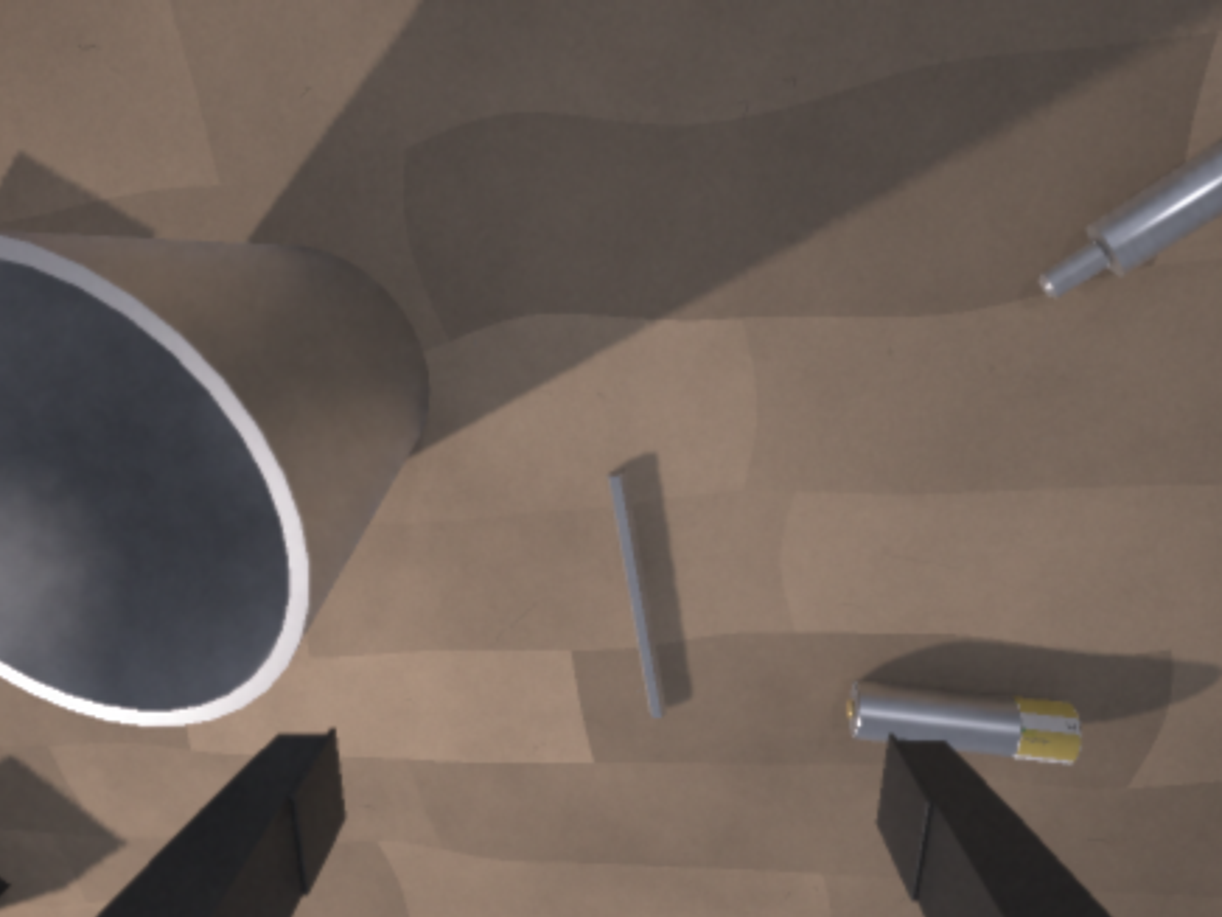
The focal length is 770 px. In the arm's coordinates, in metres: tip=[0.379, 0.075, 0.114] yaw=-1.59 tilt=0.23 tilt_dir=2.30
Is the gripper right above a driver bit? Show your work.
Driver bit: at (637, 590)
Where the gripper would land: (665, 554)
Gap right in the picture ≈ -0.007 m
Gap up in the picture ≈ -0.008 m
Picture right, in the arm's axes = (cos(yaw), sin(yaw)) = (cos(-1.59), sin(-1.59)) = (-0.019, -1.000)
Picture up, in the arm's axes = (-sin(yaw), cos(yaw)) = (1.000, -0.019)
Move = gap right · picture right + gap up · picture up = -0.007 · (-0.019, -1.000) + (-0.008) · (1.000, -0.019) = (-0.008, 0.007) m
Target = tip + move = (0.379, 0.075) + (-0.008, 0.007) = (0.371, 0.082) m
Distance to move = √((-0.008)² + 0.007²) = 0.011 m
Lined up (within 0.02 m)? 0.011 < 0.02, so yes
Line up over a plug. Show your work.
Plug: at (1170, 208)
Where the gripper would land: (665, 554)
Gap right in the picture ≈ 0.083 m
Gap up in the picture ≈ 0.085 m
Picture right, in the arm's axes = (cos(yaw), sin(yaw)) = (cos(-1.59), sin(-1.59)) = (-0.019, -1.000)
Picture up, in the arm's axes = (-sin(yaw), cos(yaw)) = (1.000, -0.019)
Move = gap right · picture right + gap up · picture up = 0.083 · (-0.019, -1.000) + 0.085 · (1.000, -0.019) = (0.083, -0.085) m
Target = tip + move = (0.379, 0.075) + (0.083, -0.085) = (0.462, -0.010) m
Distance to move = √(0.083² + (-0.085)²) = 0.119 m
Lined up already (within 0.02 m)? 0.119 ≥ 0.02, so no
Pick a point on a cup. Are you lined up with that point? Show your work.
Cup: at (110, 450)
Where the gripper would land: (665, 554)
Gap right in the picture ≈ -0.116 m
Gap up in the picture ≈ 0.032 m
Picture right, in the arm's axes = (cos(yaw), sin(yaw)) = (cos(-1.59), sin(-1.59)) = (-0.019, -1.000)
Picture up, in the arm's axes = (-sin(yaw), cos(yaw)) = (1.000, -0.019)
Move = gap right · picture right + gap up · picture up = -0.116 · (-0.019, -1.000) + 0.032 · (1.000, -0.019) = (0.034, 0.115) m
Target = tip + move = (0.379, 0.075) + (0.034, 0.115) = (0.413, 0.190) m
Distance to move = √(0.034² + 0.115²) = 0.120 m
Lined up (within 0.02 m)? 0.120 ≥ 0.02, so no
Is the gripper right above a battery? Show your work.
Battery: at (965, 722)
Where the gripper would land: (665, 554)
Gap right in the picture ≈ 0.074 m
Gap up in the picture ≈ -0.029 m
Picture right, in the arm's axes = (cos(yaw), sin(yaw)) = (cos(-1.59), sin(-1.59)) = (-0.019, -1.000)
Picture up, in the arm's axes = (-sin(yaw), cos(yaw)) = (1.000, -0.019)
Move = gap right · picture right + gap up · picture up = 0.074 · (-0.019, -1.000) + (-0.029) · (1.000, -0.019) = (-0.030, -0.073) m
Target = tip + move = (0.379, 0.075) + (-0.030, -0.073) = (0.349, 0.002) m
Distance to move = √((-0.030)² + (-0.073)²) = 0.079 m
Lined up (within 0.02 m)? 0.079 ≥ 0.02, so no
